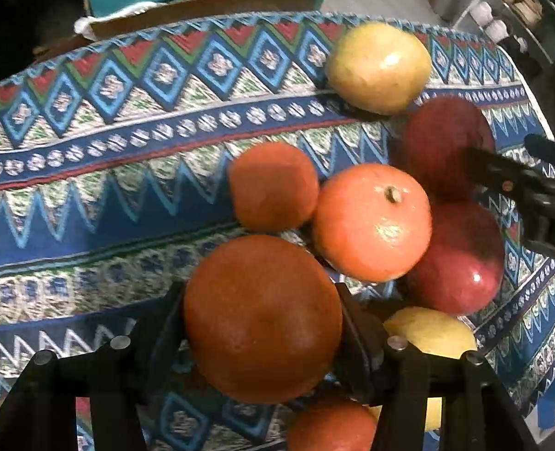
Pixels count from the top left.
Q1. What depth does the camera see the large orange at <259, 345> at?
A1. Around 7.7 centimeters

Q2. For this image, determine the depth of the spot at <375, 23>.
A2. Around 13.9 centimeters

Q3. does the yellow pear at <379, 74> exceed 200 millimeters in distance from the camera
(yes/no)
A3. No

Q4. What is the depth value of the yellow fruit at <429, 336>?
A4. Around 10.9 centimeters

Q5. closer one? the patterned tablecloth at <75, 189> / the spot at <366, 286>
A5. The patterned tablecloth at <75, 189>

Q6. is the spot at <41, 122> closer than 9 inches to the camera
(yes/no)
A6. Yes

